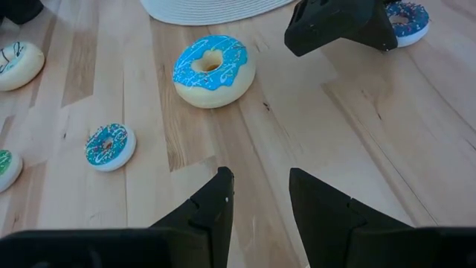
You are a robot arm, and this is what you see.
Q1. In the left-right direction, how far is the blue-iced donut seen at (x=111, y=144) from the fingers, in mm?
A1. Left 130mm

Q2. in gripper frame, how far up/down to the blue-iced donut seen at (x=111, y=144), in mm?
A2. Down 30mm

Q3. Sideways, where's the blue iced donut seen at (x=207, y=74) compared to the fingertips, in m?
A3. Left 0.040m

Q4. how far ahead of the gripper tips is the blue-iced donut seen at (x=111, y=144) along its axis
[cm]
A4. 11.4cm

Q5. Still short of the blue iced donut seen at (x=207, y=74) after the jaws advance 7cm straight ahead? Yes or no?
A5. Yes

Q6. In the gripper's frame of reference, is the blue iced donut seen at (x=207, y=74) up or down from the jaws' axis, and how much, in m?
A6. Up 0.031m

